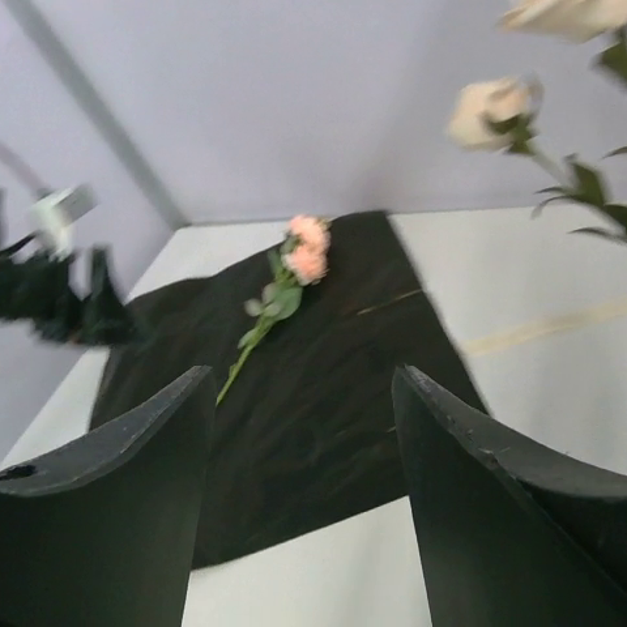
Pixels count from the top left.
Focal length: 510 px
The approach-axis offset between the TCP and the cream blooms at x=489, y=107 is 18 cm.
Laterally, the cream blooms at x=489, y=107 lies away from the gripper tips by 10 cm to the right.
